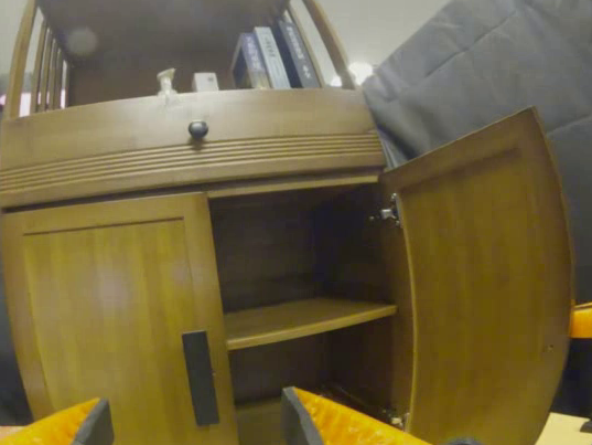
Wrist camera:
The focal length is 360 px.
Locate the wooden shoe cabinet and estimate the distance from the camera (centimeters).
x=192, y=142, 51.6 cm

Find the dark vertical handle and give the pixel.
x=198, y=375

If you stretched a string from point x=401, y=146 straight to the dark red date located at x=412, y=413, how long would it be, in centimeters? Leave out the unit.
not found

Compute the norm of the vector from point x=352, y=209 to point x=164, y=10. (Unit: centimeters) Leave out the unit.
77.6

